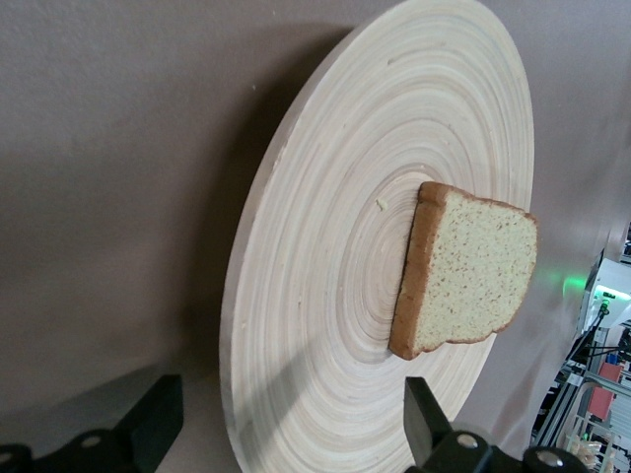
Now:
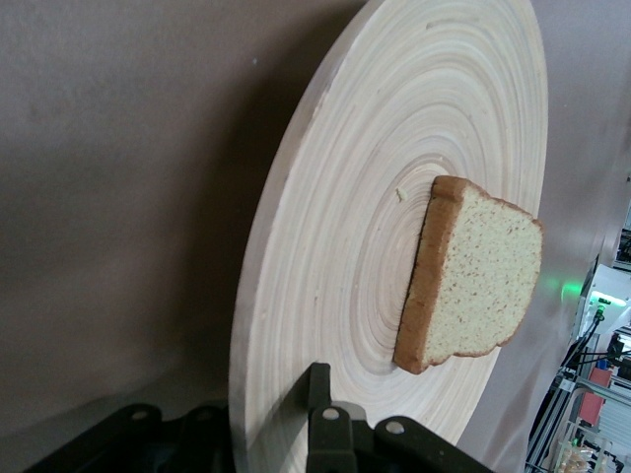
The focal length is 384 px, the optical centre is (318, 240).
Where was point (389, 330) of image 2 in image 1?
[379, 324]
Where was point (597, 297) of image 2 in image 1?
[602, 291]
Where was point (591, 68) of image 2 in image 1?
[586, 67]
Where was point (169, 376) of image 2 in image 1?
[183, 360]
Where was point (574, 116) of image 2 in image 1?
[570, 114]
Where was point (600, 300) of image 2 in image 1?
[605, 294]
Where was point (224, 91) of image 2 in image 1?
[227, 114]
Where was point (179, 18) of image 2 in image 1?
[189, 56]
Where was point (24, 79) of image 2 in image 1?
[68, 117]
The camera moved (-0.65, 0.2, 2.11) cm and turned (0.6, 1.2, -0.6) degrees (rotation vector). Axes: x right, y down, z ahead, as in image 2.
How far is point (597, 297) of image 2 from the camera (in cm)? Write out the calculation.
In image 1: (602, 291)
Lens distortion: small
Corrected for the turn = (602, 291) rotated by (-0.6, -1.2, 0.6) degrees = (590, 297)
Shift in x = 590 - 597 = -7 px, too small to triangulate
Depth by eye ≈ 103.6 cm
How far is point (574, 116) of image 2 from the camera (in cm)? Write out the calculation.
In image 1: (570, 114)
Lens distortion: small
Corrected for the turn = (570, 114) rotated by (-0.6, -1.2, 0.6) degrees = (559, 123)
Shift in x = 559 - 574 = -15 px
Pixels from centre = 559 - 318 = 241 px
Depth = (focal length * move right - pixels from centre * move ahead) / shift = (384 * (-0.65) - 241 * 2.11) / (-15) = (-249.6 - 508.51) / (-15) = -758.11 / (-15) = 50.5 cm
